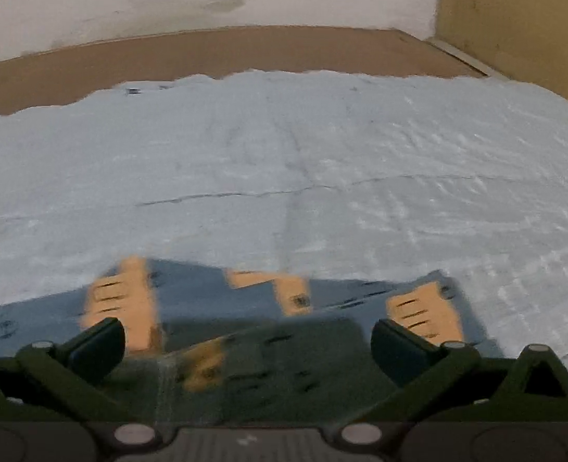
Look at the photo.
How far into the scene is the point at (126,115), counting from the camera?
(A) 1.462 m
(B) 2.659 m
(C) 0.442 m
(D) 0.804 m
C
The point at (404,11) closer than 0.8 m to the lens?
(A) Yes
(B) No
B
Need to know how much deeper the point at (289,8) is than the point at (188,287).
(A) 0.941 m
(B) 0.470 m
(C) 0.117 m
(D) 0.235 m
A
